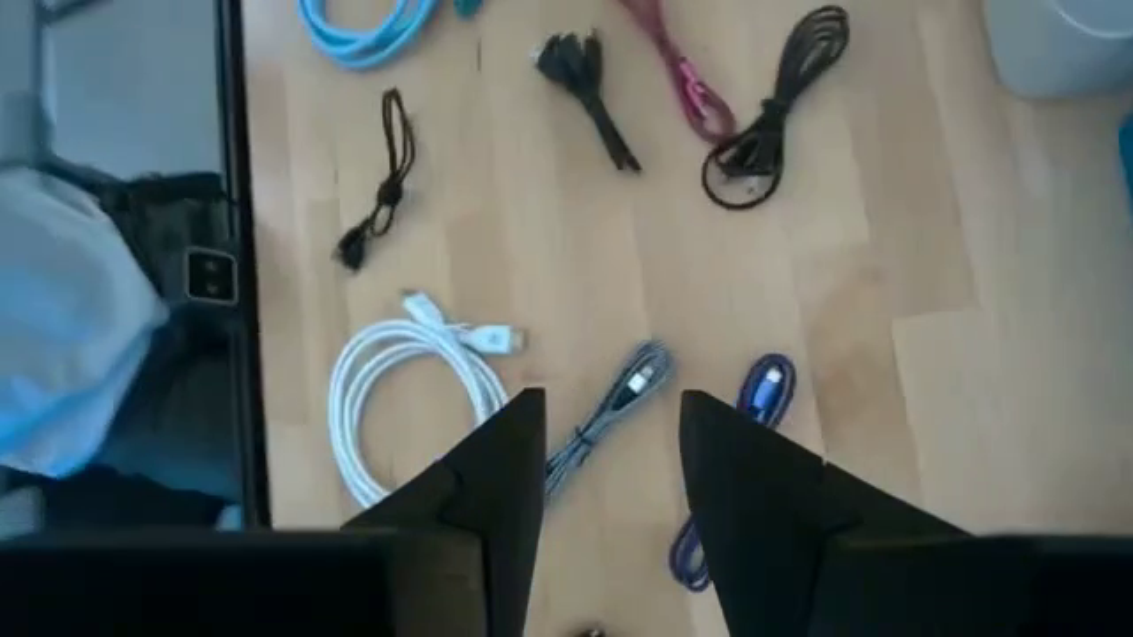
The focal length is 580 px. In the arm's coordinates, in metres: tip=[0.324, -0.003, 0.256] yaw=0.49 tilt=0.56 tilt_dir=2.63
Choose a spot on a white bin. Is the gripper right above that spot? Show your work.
White bin: pixel (1059, 38)
Spot straight below the gripper: (717, 388)
Error right in the image ≈ 0.164 m
Error up in the image ≈ 0.165 m
Image right, in the arm's axes = (cos(yaw), sin(yaw)) = (cos(0.49), sin(0.49)) = (0.882, 0.471)
Image up, in the arm's axes = (-sin(yaw), cos(yaw)) = (-0.471, 0.882)
Move = error right * image right + error up * image up = 0.164 * (0.882, 0.471) + 0.165 * (-0.471, 0.882) = (0.067, 0.223) m
Target = tip + move = (0.324, -0.003) + (0.067, 0.223) = (0.391, 0.220) m
Distance to move = sqrt(0.067^2 + 0.223^2) = 0.233 m
Lined up (within 0.02 m)? 0.233 >= 0.02, so no
